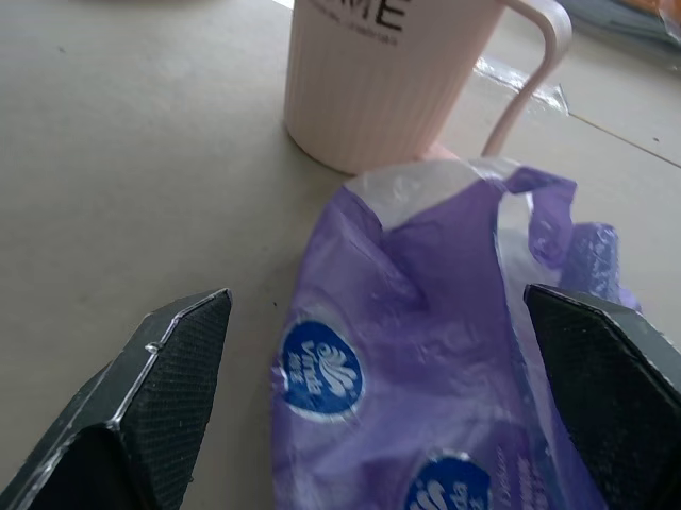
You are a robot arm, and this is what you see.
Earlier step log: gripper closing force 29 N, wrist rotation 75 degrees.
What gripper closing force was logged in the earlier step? 29 N
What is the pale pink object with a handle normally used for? It is used for holding drinks.
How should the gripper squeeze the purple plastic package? Gently, without tearing the plastic.
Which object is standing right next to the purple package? The pale pink mug.
Where along the depth axis is the mug at (383, 74), counting from the camera in meters? Round it. Approximately 0.15 m.
Along the viewing direction, how far away is the point at (407, 350) in meters? Round it. Approximately 0.12 m.
